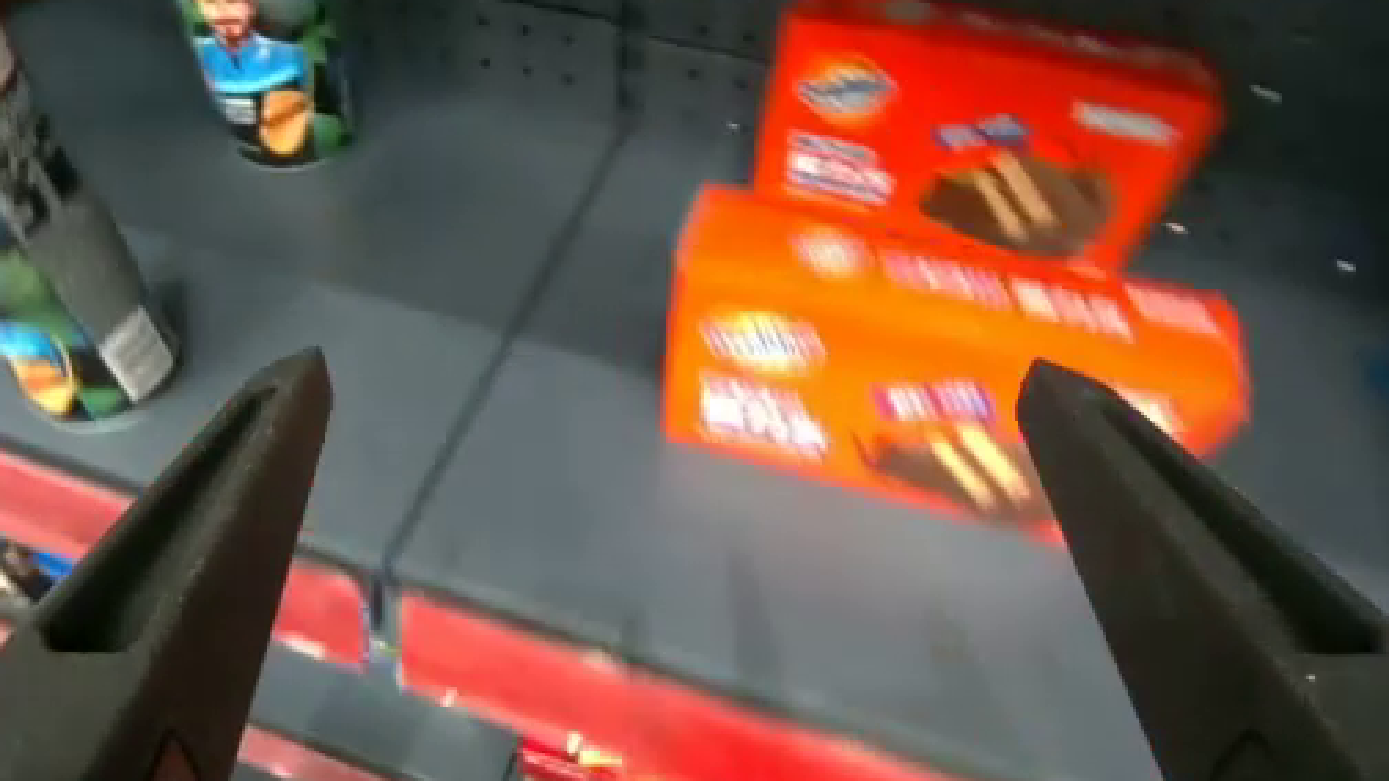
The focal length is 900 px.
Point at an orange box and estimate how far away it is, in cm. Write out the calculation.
Pixel: (1002, 133)
Edges: (772, 84), (1186, 173)
Size in the image = sqrt((1186 - 772)^2 + (173 - 84)^2) = 423 px
Actual size: about 16.3 cm
Depth = focal length * actual size / size in the image = 900 * 16.3 / 423 = 34.7 cm
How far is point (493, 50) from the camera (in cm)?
45.2
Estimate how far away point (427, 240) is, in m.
0.419
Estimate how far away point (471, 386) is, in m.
0.370
